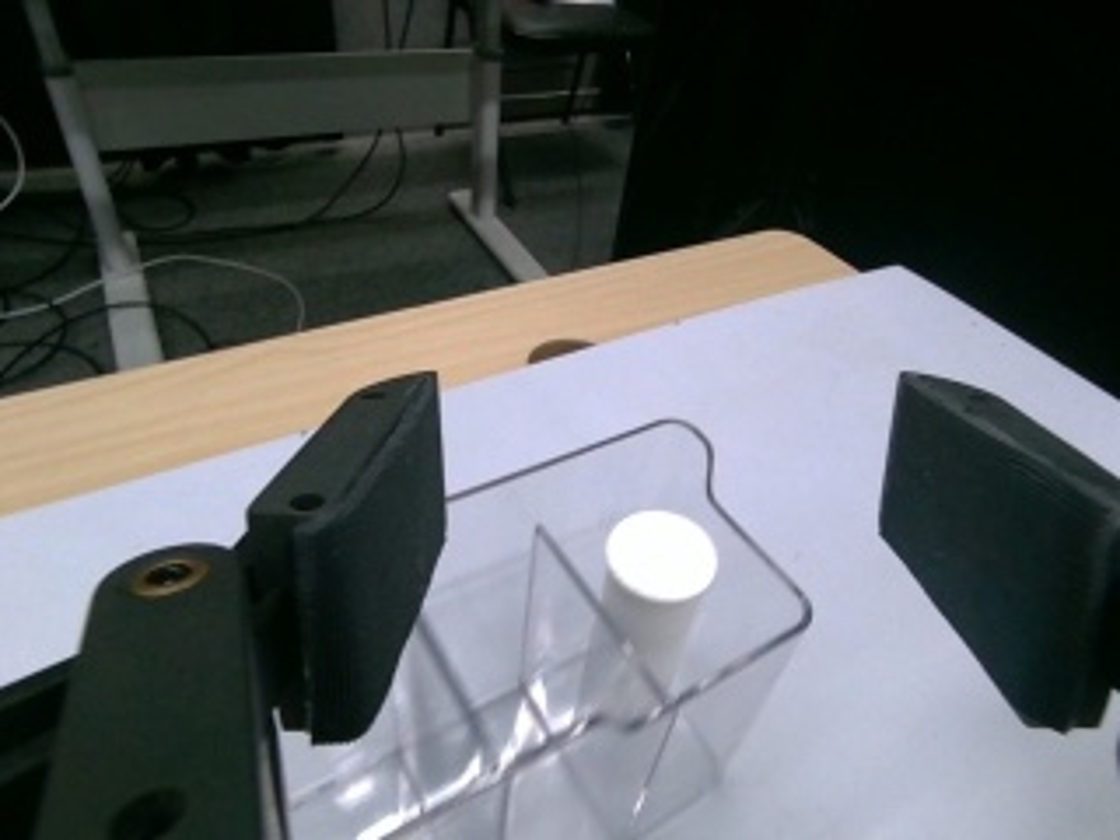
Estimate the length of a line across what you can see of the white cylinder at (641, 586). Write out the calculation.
True span ≈ 2.2 cm
Edges: (607, 573), (695, 609)
Apparent span = √((695 − 607)² + (609 − 573)²) = 95 px
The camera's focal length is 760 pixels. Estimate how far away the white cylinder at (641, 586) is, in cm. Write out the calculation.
Distance = focal length × true span / apparent span = 760 × 2.2 / 95 = 17.6 cm
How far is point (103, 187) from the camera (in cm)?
126.2
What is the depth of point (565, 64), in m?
2.209
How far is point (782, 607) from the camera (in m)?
0.183
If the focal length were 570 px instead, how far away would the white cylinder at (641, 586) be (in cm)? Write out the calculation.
Distance = focal length × true span / apparent span = 570 × 2.2 / 95 = 13.2 cm
